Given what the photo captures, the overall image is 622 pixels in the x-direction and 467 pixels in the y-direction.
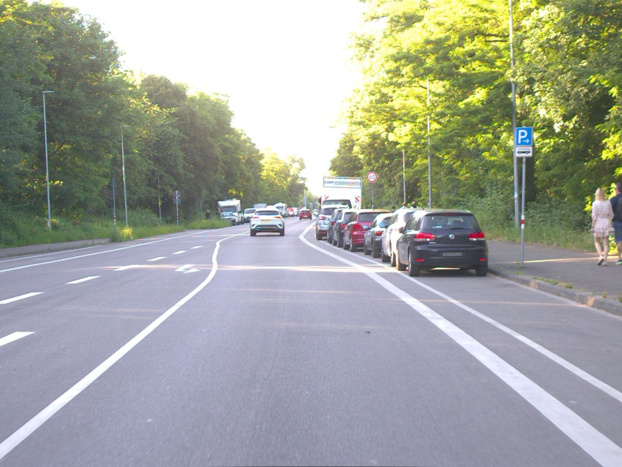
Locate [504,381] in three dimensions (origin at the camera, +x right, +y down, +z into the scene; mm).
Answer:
(1719, 1304, 11808)

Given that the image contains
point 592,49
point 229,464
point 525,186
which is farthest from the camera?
point 525,186

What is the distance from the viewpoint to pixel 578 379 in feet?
39.2

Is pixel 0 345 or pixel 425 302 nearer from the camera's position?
pixel 0 345

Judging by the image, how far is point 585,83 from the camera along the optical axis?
3687 cm

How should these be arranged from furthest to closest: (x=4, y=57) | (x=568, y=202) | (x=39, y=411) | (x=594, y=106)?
1. (x=4, y=57)
2. (x=568, y=202)
3. (x=594, y=106)
4. (x=39, y=411)

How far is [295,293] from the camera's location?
2347 centimetres

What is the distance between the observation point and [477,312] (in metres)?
19.4

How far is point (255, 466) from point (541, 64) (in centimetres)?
3668

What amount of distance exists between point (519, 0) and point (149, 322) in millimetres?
31829

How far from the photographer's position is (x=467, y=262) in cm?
2898

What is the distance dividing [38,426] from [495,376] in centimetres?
457

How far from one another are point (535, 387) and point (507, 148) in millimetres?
41321

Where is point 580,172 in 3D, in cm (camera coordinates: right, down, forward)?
(973, -216, 4805)

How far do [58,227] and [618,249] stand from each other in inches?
1968

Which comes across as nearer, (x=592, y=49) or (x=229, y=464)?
(x=229, y=464)

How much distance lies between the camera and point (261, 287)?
2522cm

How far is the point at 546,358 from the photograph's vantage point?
13572 mm

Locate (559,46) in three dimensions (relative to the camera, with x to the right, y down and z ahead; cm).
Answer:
(714, -536, 3834)

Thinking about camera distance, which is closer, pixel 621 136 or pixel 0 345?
pixel 0 345

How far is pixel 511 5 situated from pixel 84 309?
3043cm

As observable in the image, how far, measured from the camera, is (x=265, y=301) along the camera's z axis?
70.3 ft

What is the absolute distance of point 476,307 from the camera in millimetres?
20148
